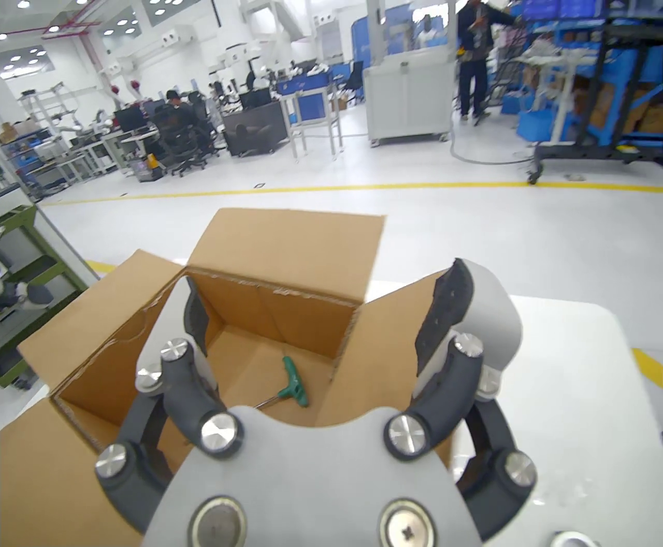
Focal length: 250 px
What's the depth of the point at (x=492, y=227) in this frame?
approximately 1.58 m

How far is the box at (x=274, y=317) from me, looking through this camera?
approximately 0.38 m

What's the depth of the point at (x=467, y=45) in this frame?
approximately 2.57 m

Which is closer to where the photo was taken from, the point at (x=54, y=274) or the point at (x=330, y=227)?
the point at (x=330, y=227)

The point at (x=492, y=227) to the box at (x=274, y=317), how far?
approximately 1.72 m

What distance is the point at (x=219, y=422) from the camera at?
approximately 0.06 m

From this vantage point, how far off is the point at (x=555, y=195)?
approximately 1.72 m

